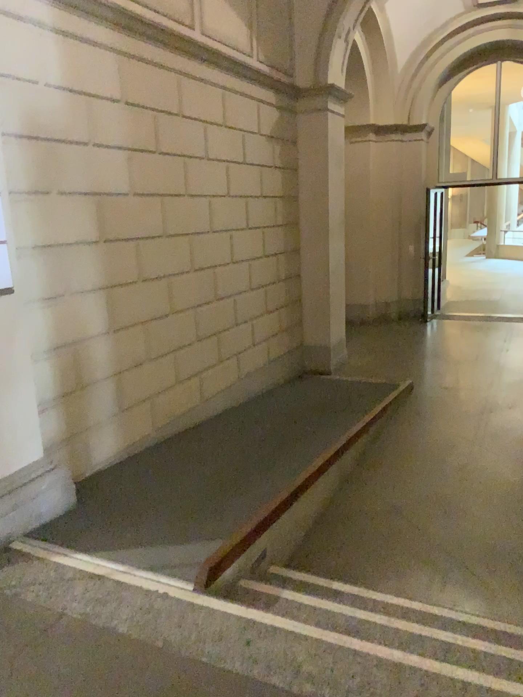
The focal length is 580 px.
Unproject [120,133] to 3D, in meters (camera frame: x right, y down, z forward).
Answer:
(-0.90, -1.34, 3.66)

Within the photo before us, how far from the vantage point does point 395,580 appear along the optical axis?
2953 millimetres

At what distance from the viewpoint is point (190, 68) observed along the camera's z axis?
4.34 metres

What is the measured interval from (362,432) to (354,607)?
2.10 metres

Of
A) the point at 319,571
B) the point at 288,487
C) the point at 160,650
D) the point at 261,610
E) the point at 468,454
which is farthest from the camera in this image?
the point at 468,454

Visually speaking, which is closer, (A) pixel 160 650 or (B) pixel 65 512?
(A) pixel 160 650

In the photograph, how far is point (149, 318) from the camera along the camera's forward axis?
4.04m

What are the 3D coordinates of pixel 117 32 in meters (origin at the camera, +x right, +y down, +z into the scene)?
(-0.90, -1.94, 3.58)

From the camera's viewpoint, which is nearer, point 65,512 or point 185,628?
point 185,628

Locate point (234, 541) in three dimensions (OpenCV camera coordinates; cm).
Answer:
(-13, 88, 260)

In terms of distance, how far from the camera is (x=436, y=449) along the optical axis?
4523 millimetres

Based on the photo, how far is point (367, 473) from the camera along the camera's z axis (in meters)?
4.18

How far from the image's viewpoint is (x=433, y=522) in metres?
3.49

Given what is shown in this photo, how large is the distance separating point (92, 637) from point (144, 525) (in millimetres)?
801

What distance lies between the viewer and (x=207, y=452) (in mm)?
3973

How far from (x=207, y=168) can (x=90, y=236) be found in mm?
1515

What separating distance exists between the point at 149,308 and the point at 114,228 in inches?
24.5

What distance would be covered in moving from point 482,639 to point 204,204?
11.6 ft

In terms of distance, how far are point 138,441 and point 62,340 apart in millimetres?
1046

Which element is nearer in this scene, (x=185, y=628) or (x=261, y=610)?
(x=185, y=628)

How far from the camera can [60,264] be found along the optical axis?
10.7 feet

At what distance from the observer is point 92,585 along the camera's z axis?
7.86 feet

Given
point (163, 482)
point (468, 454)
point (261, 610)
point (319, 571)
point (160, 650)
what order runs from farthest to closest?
point (468, 454)
point (163, 482)
point (319, 571)
point (261, 610)
point (160, 650)
